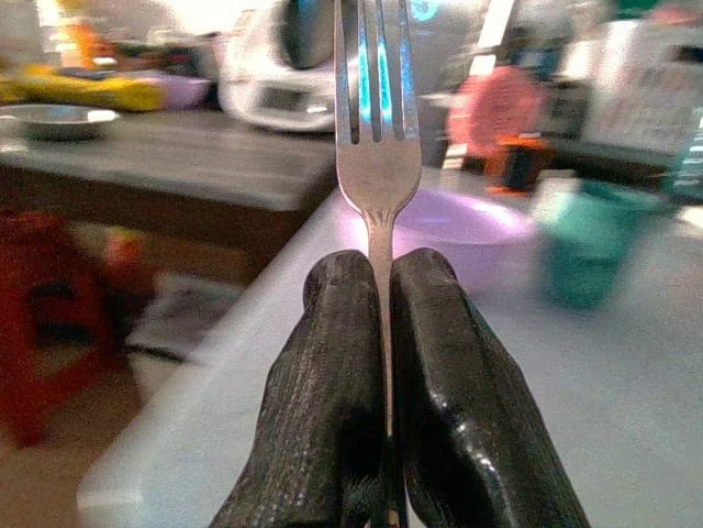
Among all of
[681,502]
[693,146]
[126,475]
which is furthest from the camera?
[693,146]

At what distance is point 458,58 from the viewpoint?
0.893 meters

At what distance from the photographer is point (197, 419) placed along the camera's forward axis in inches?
7.94

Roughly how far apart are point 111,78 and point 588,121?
916 mm

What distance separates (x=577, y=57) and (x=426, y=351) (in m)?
0.961

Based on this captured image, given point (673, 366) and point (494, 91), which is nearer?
point (673, 366)

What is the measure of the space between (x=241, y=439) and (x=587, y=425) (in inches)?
7.05

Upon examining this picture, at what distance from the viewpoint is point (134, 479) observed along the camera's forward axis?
6.69 inches

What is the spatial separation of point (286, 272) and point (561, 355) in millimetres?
207

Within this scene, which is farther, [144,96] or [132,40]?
[132,40]

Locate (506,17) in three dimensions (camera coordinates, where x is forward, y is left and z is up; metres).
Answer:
(0.715, -0.256, 0.388)

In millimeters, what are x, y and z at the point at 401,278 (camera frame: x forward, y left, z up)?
(88, -10, -4)

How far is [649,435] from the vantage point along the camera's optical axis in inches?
9.19

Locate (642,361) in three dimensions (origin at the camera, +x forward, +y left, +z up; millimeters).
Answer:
(297, -199, -71)

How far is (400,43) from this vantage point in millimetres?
130

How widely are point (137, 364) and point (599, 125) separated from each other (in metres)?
1.044

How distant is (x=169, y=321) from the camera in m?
1.004

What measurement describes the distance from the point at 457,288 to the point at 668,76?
0.826m

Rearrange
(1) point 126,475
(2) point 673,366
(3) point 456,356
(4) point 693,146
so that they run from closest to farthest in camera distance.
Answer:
(3) point 456,356
(1) point 126,475
(2) point 673,366
(4) point 693,146

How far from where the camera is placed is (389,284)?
0.098 metres

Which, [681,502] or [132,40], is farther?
[132,40]

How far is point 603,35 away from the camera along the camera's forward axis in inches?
29.06

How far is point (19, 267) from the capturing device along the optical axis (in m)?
0.868
